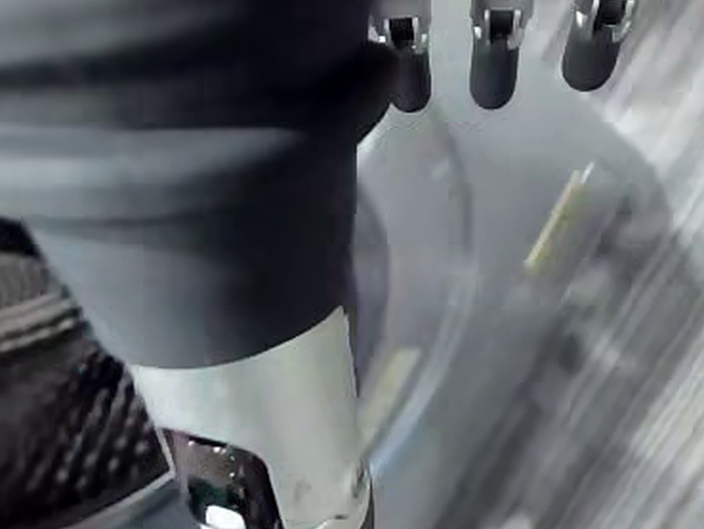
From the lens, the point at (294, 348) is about 6.5 cm away.
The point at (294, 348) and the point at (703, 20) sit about 66.0 cm from each other.
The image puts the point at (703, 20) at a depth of 54.5 cm.
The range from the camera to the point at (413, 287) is 42.4 cm.
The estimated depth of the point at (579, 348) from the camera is 60.0 cm.
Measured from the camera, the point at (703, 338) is 51.9 cm away.
